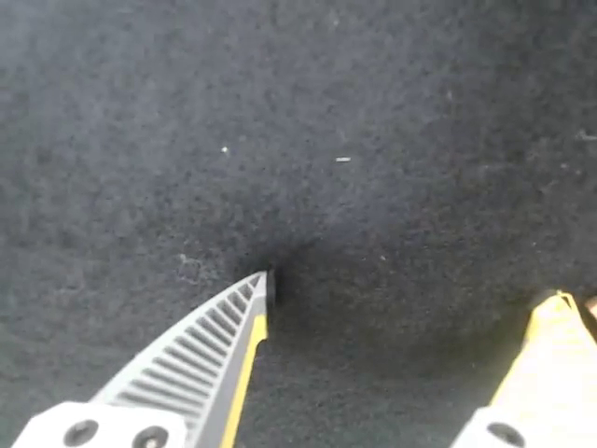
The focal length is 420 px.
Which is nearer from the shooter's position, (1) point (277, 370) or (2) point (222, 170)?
(2) point (222, 170)

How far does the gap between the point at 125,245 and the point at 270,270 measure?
0.044 meters

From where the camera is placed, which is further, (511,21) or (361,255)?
(361,255)

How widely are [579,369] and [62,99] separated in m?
0.137

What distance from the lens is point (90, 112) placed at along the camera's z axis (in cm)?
10.8

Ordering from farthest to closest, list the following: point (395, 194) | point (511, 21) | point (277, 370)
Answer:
point (277, 370)
point (395, 194)
point (511, 21)

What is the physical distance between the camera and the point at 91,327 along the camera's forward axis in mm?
139

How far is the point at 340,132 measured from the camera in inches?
4.24

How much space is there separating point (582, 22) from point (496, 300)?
0.244 ft

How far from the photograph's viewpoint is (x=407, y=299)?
0.127m

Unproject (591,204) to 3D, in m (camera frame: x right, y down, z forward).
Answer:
(0.080, -0.004, 0.111)

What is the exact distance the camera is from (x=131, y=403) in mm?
80

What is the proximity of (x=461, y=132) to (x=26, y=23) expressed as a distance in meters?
0.108

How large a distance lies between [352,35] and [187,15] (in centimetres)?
3.8

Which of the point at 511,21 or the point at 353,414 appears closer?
the point at 511,21

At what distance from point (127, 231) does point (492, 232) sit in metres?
0.103

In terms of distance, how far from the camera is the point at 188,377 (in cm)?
8.8

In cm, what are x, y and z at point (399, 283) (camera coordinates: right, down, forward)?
(3.3, 1.9, 12.5)

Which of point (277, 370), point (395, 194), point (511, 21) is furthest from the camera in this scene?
point (277, 370)

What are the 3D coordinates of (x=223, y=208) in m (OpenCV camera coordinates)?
(-0.018, -0.003, 0.119)

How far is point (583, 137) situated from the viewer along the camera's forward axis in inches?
4.10

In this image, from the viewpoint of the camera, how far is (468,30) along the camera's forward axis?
0.313ft

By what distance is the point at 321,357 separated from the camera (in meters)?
0.138
